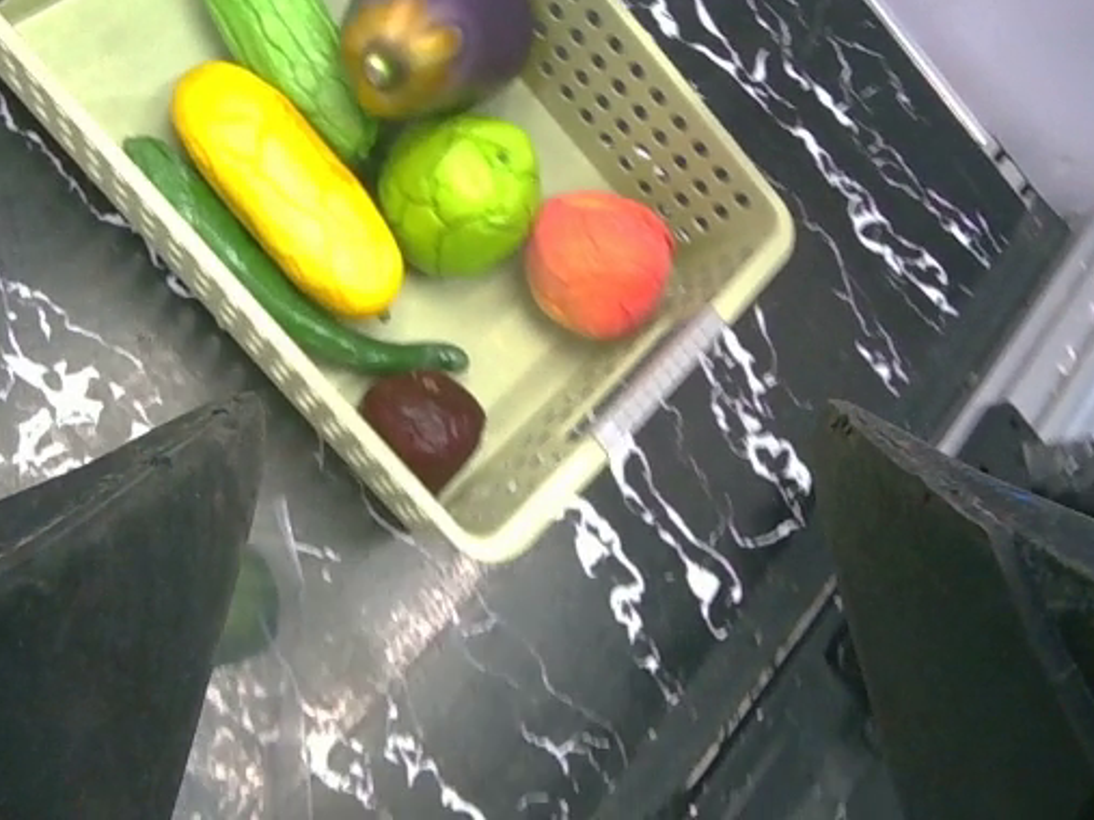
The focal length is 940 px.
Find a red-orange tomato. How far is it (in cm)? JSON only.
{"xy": [596, 264], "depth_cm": 39.4}
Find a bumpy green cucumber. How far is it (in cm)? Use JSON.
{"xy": [272, 11], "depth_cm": 37.6}
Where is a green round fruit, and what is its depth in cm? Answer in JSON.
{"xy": [460, 190], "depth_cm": 37.0}
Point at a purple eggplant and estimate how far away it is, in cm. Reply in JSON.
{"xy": [430, 16], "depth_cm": 32.4}
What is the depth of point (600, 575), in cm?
42.6
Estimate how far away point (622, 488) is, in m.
0.441
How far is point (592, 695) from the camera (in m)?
0.411
